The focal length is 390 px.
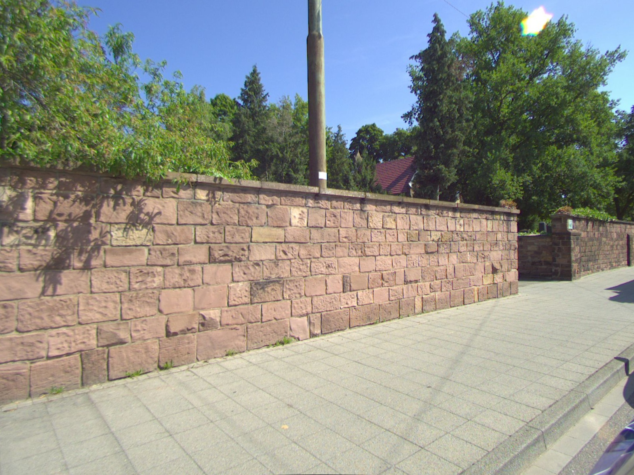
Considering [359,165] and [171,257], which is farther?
[359,165]

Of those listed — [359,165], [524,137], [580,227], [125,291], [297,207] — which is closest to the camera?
[125,291]

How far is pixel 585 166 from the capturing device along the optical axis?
26.1 metres

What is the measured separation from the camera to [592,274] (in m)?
13.5

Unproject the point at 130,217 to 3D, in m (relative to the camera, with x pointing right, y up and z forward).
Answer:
(-1.79, 0.18, 3.81)

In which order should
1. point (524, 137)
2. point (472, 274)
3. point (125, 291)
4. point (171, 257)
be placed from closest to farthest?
point (125, 291), point (171, 257), point (472, 274), point (524, 137)

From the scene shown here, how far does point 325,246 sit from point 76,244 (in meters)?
2.94

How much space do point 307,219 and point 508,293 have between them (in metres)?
5.94

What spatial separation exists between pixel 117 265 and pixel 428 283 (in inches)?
198

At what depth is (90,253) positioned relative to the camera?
3.58m

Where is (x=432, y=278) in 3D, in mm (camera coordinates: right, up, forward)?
(2080, -700, 7032)

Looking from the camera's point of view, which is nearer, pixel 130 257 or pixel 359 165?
pixel 130 257

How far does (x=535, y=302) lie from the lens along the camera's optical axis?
792 centimetres

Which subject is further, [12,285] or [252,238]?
[252,238]

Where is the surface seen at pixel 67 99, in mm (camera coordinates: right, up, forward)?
(-2061, 1096, 3258)

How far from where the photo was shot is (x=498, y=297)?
857cm

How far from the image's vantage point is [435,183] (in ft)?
58.7

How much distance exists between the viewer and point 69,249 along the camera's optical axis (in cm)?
349

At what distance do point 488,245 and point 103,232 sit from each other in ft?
24.2

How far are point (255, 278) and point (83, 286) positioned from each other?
1.75m

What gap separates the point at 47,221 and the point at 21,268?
417 mm

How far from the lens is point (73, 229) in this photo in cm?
352

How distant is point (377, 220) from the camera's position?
6.12 m
